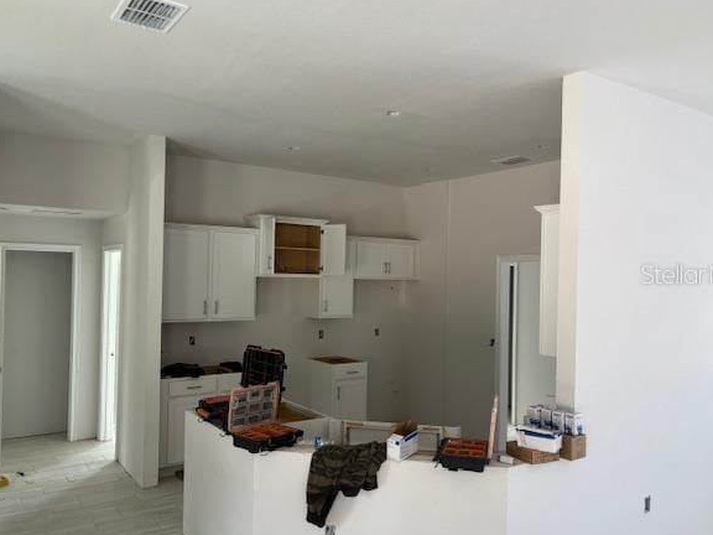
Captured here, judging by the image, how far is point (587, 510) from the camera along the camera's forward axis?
340 cm

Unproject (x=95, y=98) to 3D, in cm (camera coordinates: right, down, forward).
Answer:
(-171, -111, 399)

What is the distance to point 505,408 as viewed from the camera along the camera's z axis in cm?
654

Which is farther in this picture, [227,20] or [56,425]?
[56,425]

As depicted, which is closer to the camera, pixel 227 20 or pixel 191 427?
pixel 227 20

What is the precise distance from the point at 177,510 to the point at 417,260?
3.85 metres

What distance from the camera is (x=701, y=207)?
4.12 meters

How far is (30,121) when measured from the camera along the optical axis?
4602 mm

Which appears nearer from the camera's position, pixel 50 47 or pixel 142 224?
pixel 50 47

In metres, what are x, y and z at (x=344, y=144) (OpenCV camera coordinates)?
(-0.10, -1.04, 5.15)

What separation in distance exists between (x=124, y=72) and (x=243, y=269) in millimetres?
2674

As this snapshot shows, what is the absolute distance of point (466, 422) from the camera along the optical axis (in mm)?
6544

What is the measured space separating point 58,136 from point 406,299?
13.6ft

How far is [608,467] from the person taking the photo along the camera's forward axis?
3.48 meters

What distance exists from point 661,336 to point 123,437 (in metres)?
4.64

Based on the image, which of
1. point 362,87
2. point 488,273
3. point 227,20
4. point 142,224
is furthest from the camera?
point 488,273

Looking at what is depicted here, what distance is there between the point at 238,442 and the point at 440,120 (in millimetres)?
2560

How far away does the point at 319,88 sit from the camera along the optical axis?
3668 millimetres

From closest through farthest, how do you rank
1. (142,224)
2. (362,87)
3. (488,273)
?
(362,87), (142,224), (488,273)

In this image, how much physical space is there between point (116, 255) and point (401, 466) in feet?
13.7

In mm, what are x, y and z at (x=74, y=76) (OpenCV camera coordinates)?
(-1638, -1112, 3551)

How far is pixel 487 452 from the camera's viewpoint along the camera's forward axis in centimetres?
308

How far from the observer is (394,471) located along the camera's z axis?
3.17 metres
